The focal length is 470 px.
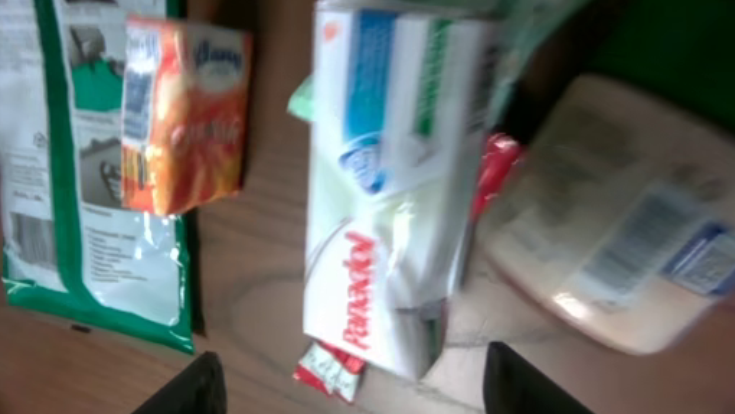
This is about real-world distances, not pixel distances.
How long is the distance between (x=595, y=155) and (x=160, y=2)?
0.189m

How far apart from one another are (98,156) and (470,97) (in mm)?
190

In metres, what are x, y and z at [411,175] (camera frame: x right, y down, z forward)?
(0.013, -0.009, 0.136)

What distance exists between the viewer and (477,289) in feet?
0.660

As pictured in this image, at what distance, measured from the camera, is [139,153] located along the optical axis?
0.570 ft

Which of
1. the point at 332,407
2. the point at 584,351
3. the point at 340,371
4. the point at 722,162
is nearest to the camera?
the point at 722,162

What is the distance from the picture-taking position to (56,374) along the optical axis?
0.303 metres

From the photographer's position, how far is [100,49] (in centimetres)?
21.1

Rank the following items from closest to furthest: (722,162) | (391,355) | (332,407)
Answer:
1. (722,162)
2. (391,355)
3. (332,407)

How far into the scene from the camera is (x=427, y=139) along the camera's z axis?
0.429ft

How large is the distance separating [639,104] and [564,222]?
0.033 m

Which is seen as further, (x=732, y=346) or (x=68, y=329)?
(x=68, y=329)

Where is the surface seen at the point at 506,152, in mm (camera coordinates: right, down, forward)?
(45, -18, 154)

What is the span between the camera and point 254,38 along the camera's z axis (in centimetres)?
20.5

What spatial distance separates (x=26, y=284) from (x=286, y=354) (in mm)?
170

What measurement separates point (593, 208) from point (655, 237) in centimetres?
1.5

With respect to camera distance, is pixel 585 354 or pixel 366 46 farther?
pixel 585 354

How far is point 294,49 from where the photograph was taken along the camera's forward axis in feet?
0.660

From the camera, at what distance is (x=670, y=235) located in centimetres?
11.3

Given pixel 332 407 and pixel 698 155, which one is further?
pixel 332 407

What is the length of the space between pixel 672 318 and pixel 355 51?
4.26 inches

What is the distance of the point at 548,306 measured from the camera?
0.128 m

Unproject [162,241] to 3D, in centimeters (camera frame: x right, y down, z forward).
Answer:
(-10.4, 1.7, 23.1)
